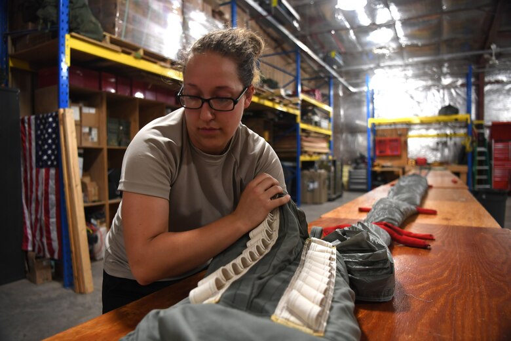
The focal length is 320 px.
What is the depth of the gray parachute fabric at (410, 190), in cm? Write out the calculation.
Opposite edges: (390, 187), (424, 197)
Physical span: about 28.5 cm
Span in the image = sqrt((424 - 390)^2 + (197 - 187)^2) = 35 px
Depth = focal length * physical span / span in the image = 320 * 28.5 / 35 = 260.6 cm
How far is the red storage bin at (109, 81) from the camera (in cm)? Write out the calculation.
Opposite edges: (108, 73), (108, 92)
Physical span: about 20.6 cm
Span in the image = 92 - 73 = 19 px
Depth = focal length * physical span / span in the image = 320 * 20.6 / 19 = 346.9 cm
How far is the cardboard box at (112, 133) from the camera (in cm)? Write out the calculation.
Opposite edges: (112, 117), (112, 146)
Physical span: about 33.6 cm
Span in the image = 146 - 117 = 29 px
Depth = focal length * physical span / span in the image = 320 * 33.6 / 29 = 370.8 cm
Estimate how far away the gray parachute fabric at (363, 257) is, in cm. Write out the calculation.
Opposite edges: (360, 222), (360, 301)
Physical span: about 21.8 cm
Span in the image = 301 - 222 = 79 px
Depth = focal length * physical span / span in the image = 320 * 21.8 / 79 = 88.3 cm
